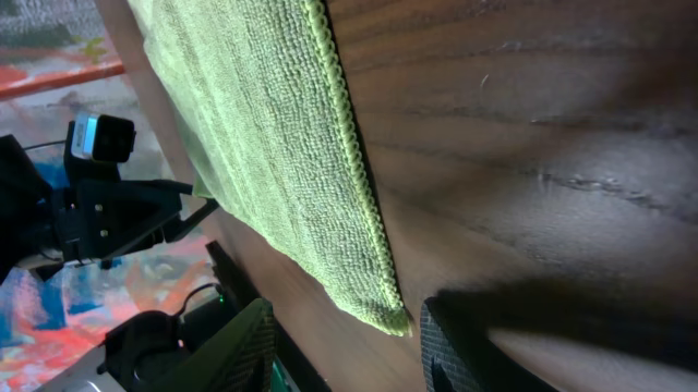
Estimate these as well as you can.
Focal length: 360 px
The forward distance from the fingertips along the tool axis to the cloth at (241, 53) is 61 millimetres.
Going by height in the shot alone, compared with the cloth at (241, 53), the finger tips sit lower.
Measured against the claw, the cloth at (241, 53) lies left.
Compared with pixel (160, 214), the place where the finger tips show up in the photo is lower.
